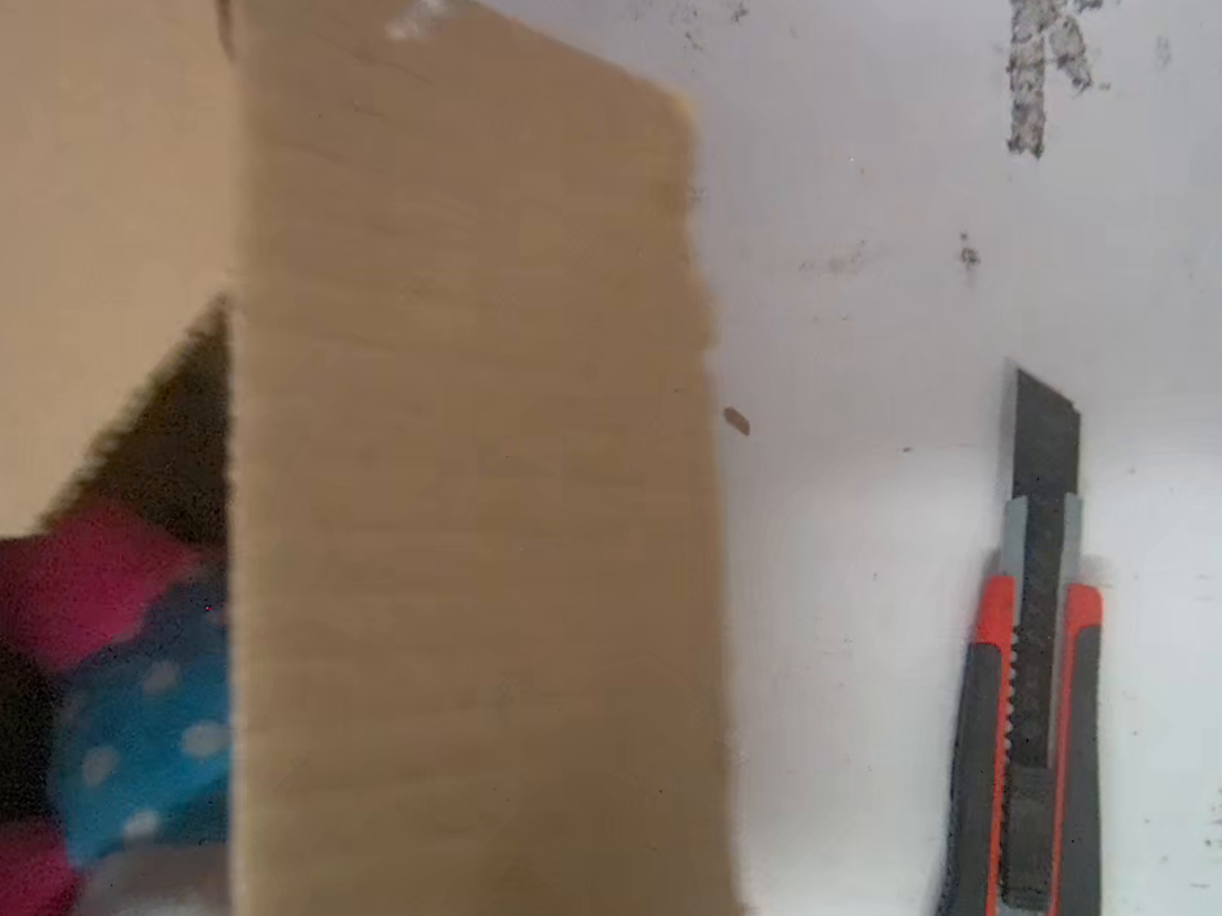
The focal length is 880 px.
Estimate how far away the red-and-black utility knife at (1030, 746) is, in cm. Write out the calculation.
Real span ≈ 3.4 cm
Edge pixels: (955, 736), (1097, 756)
Span in pixels = √((1097 − 955)² + (756 − 736)²) = 143 px
Distance from the camera = focal length × real span / span in pixels = 880 × 3.4 / 143 = 20.9 cm
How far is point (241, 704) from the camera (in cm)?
9.3
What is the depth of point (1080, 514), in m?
0.23
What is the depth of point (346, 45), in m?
0.11
